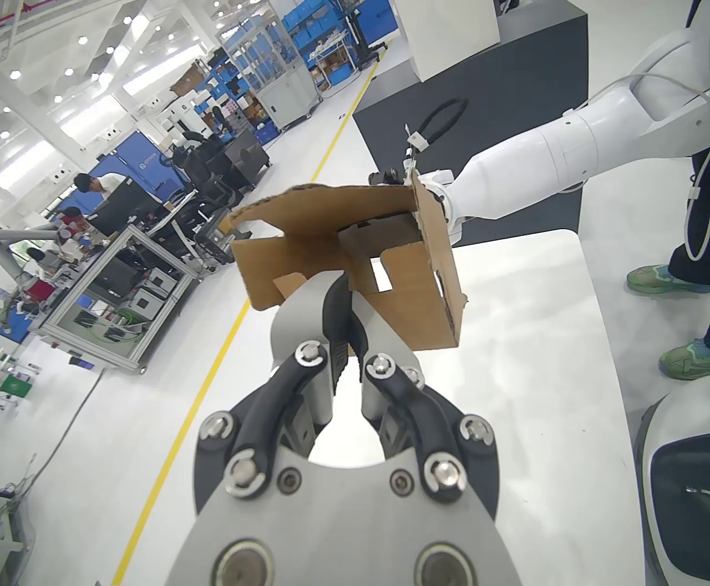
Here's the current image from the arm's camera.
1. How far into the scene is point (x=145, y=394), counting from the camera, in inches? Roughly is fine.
Approx. 90 inches
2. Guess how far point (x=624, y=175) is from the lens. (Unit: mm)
Approx. 1248 millimetres
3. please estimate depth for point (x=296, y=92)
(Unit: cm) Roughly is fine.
Approx. 514 centimetres
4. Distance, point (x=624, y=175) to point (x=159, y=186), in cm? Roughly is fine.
Approx. 634 centimetres
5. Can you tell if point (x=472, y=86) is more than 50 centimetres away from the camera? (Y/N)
Y
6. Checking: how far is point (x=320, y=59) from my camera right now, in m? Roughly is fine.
Approx. 5.75 metres
